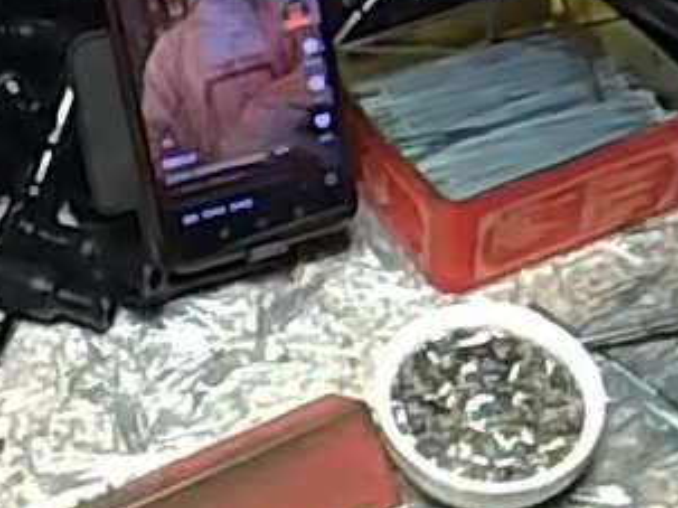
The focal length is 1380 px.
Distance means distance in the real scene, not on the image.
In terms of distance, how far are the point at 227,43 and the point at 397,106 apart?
0.325 ft

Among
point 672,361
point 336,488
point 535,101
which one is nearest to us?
point 336,488

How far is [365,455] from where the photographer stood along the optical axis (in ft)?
1.500

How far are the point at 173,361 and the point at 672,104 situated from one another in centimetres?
22.3

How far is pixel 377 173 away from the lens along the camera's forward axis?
53.4 cm

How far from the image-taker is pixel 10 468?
468 millimetres

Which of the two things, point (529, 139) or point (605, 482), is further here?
point (529, 139)

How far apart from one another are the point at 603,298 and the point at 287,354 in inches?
4.71

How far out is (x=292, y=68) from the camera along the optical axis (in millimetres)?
493

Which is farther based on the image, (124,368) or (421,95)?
(421,95)

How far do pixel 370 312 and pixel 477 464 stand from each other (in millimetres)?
84

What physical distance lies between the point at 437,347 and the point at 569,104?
0.133 meters

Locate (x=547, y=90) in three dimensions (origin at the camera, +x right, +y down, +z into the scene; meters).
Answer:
(0.084, -0.066, 0.565)

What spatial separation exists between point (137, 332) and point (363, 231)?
0.098 meters

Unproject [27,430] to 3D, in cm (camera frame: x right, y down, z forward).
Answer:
(-10.9, 6.2, 47.9)

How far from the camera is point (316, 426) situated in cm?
45.3

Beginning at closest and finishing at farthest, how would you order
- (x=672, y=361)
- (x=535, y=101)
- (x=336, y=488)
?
1. (x=336, y=488)
2. (x=672, y=361)
3. (x=535, y=101)

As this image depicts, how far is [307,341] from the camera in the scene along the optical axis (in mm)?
509

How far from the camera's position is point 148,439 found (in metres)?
0.478

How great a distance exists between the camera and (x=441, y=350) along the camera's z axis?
1.580ft

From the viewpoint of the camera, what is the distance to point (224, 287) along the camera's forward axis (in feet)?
1.726

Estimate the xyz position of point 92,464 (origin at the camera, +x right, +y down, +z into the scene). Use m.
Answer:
(-0.084, 0.072, 0.470)

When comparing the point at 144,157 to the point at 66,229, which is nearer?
the point at 144,157
